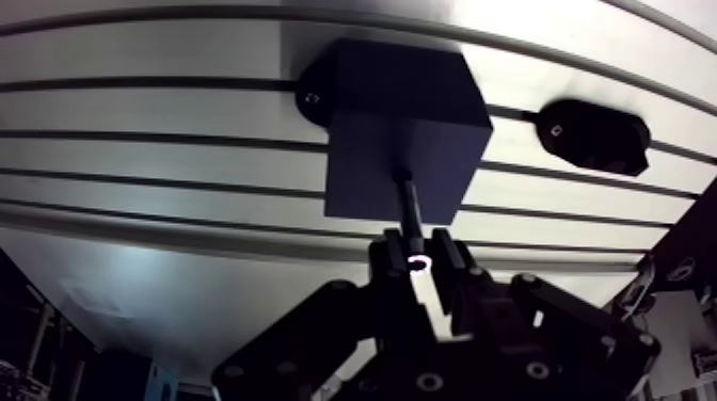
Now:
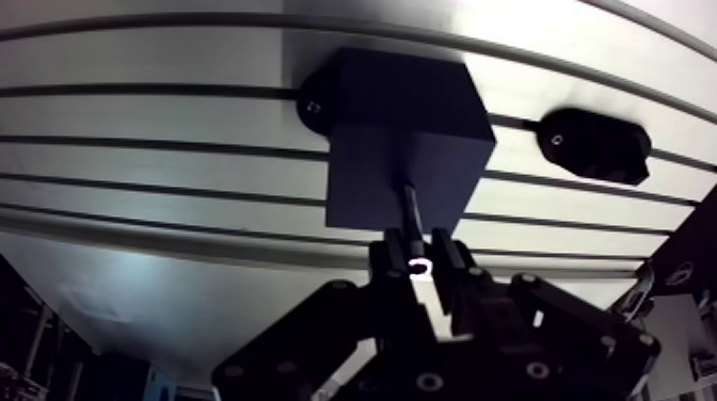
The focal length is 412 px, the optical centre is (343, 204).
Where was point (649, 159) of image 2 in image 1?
[648, 150]
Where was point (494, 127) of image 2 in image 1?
[493, 118]
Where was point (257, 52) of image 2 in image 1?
[256, 44]
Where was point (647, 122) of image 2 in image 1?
[646, 113]
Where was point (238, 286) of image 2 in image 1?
[239, 279]
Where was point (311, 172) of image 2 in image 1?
[309, 163]
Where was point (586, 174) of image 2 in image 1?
[585, 165]
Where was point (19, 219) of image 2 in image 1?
[20, 214]
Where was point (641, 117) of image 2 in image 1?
[640, 109]
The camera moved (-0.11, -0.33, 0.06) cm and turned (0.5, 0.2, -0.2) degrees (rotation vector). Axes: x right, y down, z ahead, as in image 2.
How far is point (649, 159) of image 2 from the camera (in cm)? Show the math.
In image 1: (648, 150)
Lens distortion: too large to triangulate
Estimated depth: about 27.0 cm
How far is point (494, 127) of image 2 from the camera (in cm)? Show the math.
In image 1: (493, 118)
Lens distortion: too large to triangulate
Estimated depth: about 25.8 cm
